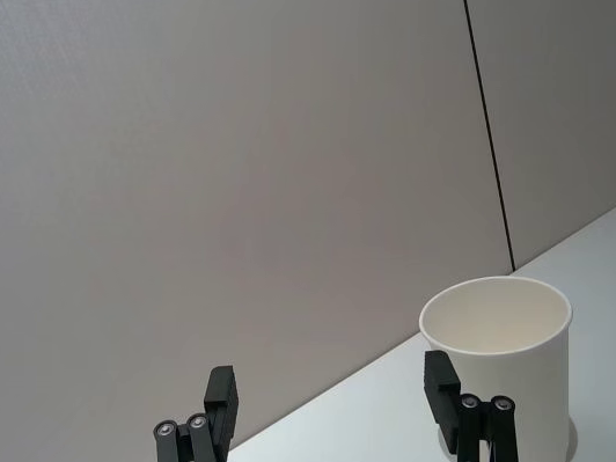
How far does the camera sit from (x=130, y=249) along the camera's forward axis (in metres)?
0.334

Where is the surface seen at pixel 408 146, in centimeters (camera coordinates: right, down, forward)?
(9.5, -8.1, 43.3)

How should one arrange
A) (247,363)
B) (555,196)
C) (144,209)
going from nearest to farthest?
1. (144,209)
2. (247,363)
3. (555,196)

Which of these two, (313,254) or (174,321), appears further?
(313,254)

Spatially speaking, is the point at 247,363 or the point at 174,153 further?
the point at 247,363

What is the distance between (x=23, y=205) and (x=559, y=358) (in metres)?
0.339

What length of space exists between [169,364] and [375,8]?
13.59 inches

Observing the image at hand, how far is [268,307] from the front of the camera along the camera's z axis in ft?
1.289

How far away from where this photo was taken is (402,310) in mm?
462

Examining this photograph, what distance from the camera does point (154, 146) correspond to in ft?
1.084

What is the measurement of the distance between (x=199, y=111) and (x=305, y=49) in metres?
0.103

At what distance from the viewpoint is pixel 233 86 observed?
34.9cm

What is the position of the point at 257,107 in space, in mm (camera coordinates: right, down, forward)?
(-40, -98, 360)

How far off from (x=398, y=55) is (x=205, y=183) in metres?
0.212

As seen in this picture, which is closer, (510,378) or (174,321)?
(510,378)

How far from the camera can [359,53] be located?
39.3 cm

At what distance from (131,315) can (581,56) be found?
22.10 inches

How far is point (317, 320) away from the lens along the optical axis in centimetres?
41.8

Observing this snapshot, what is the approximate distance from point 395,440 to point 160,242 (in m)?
0.235

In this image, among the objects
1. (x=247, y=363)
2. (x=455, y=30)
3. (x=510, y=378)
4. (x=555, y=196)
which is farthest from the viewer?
(x=555, y=196)

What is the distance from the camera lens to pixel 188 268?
356 millimetres

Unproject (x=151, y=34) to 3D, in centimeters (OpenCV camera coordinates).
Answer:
(-11.0, -13.8, 31.7)

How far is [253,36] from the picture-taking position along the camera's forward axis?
0.349m
